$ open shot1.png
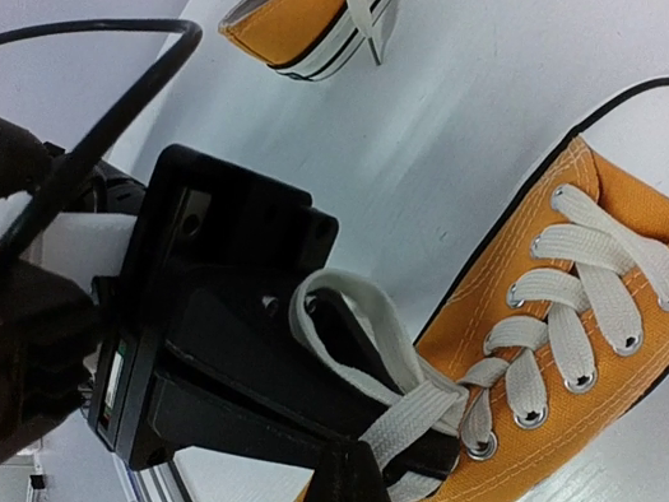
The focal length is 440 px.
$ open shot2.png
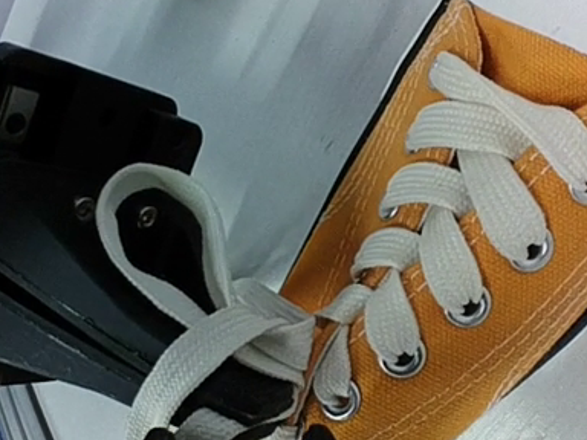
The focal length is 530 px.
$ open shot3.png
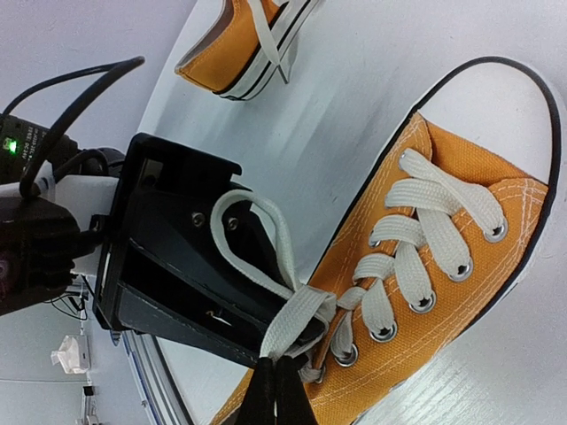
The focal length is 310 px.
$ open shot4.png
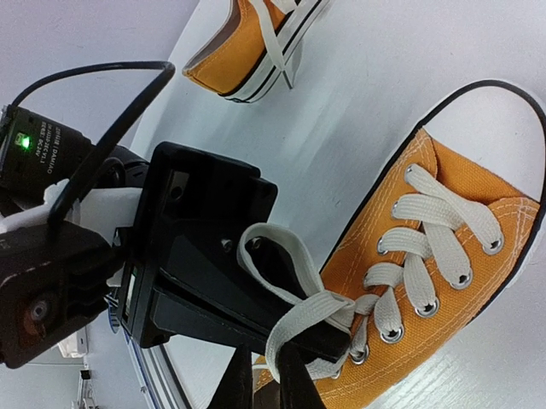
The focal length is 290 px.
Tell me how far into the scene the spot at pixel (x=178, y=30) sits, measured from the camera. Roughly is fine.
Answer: 0.51m
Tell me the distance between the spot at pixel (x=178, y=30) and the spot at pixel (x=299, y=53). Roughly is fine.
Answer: 0.41m
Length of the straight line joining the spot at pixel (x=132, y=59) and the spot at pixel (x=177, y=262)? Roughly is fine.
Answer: 0.55m
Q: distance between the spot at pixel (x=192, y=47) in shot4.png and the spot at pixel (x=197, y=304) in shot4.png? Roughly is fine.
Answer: 0.46m
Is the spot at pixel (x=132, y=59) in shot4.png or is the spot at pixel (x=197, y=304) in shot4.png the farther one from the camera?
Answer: The spot at pixel (x=132, y=59) in shot4.png
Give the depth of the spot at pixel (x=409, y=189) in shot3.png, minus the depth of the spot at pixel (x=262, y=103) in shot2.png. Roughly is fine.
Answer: -0.11m
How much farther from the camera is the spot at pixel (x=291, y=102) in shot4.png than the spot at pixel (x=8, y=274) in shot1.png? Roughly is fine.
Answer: 0.17m
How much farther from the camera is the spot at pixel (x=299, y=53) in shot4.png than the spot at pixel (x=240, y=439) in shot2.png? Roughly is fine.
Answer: 0.14m
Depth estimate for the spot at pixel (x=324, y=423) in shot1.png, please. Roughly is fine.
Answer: 0.10m
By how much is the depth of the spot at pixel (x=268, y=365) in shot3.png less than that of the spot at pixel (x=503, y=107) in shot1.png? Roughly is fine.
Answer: 0.10m
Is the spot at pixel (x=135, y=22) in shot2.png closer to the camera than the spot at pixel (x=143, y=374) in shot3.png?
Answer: Yes
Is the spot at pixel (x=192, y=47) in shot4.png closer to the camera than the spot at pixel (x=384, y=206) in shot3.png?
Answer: No
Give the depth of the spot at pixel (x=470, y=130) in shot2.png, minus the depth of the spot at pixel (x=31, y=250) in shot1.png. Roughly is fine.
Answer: 0.02m
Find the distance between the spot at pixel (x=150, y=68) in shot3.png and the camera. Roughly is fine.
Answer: 0.52m
